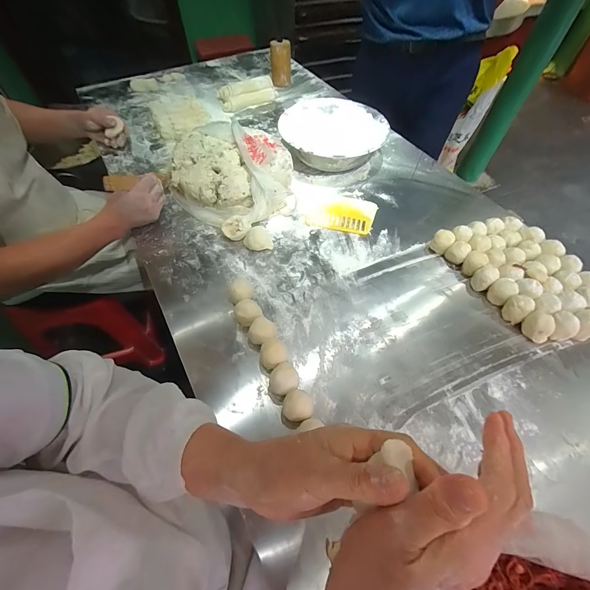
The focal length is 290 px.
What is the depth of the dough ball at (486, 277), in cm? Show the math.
Edge pixels: (472, 288), (495, 267)
Actual span ≈ 6.3 cm
Span in pixels = √((495 − 472)² + (288 − 267)²) = 31 px
Distance from the camera = focal length × actual span / span in pixels = 290 × 6.3 / 31 = 58.9 cm
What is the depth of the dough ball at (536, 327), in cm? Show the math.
Edge pixels: (550, 314), (530, 340)
Actual span ≈ 5.7 cm
Span in pixels = √((550 − 530)² + (340 − 314)²) = 33 px
Distance from the camera = focal length × actual span / span in pixels = 290 × 5.7 / 33 = 50.1 cm
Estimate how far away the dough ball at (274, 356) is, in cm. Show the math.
Edge pixels: (260, 362), (286, 347)
Actual span ≈ 4.9 cm
Span in pixels = √((286 − 260)² + (362 − 347)²) = 30 px
Distance from the camera = focal length × actual span / span in pixels = 290 × 4.9 / 30 = 47.4 cm
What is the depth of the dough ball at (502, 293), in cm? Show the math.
Edge pixels: (488, 301), (515, 281)
Actual span ≈ 6.4 cm
Span in pixels = √((515 − 488)² + (301 − 281)²) = 34 px
Distance from the camera = focal length × actual span / span in pixels = 290 × 6.4 / 34 = 54.6 cm
